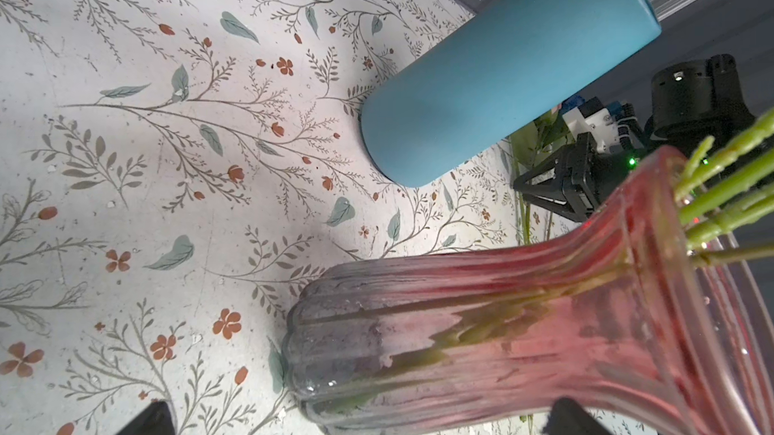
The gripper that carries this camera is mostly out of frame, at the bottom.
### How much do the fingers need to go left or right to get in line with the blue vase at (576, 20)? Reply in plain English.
Roughly 13.0 centimeters right.

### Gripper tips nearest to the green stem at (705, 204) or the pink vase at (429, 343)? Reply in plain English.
Go with the pink vase.

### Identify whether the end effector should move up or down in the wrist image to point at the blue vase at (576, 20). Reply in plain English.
Camera frame says up.

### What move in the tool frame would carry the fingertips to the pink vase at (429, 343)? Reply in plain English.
The gripper should go 3.1 centimeters right, 4.2 centimeters down and 6.4 centimeters forward.

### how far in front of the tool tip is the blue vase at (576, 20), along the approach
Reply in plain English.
I'd say 18.6 centimeters.

